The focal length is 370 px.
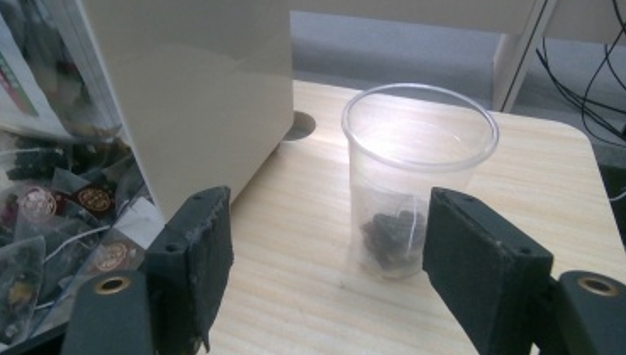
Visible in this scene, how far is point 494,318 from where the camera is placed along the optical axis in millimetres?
73

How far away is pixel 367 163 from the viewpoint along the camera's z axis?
0.16 m

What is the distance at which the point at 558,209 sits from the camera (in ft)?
0.86

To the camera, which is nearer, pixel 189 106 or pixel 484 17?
pixel 189 106

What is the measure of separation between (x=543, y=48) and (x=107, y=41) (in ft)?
6.48

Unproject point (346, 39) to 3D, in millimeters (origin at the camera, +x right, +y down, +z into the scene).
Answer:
(187, -769, 2091)

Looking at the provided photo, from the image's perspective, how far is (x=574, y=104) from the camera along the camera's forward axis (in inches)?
61.28

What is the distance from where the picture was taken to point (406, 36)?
6.950ft

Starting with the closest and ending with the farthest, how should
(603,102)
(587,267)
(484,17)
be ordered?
(587,267)
(484,17)
(603,102)

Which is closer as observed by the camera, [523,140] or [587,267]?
[587,267]

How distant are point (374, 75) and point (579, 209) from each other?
1598 millimetres

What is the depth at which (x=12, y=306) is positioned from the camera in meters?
0.15

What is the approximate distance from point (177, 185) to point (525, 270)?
15.2 cm

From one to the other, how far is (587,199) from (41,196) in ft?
1.13

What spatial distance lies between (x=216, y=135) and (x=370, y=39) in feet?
6.76

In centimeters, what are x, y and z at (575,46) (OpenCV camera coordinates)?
(129.5, -64.5, 189.1)

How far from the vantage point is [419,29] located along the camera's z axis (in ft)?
7.17

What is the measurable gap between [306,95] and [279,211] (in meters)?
0.16

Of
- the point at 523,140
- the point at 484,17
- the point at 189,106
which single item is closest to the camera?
the point at 189,106

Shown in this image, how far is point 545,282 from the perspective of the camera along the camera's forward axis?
70mm

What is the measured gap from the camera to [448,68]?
1823mm

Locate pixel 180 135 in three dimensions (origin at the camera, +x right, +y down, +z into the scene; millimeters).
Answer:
(-62, -20, 170)
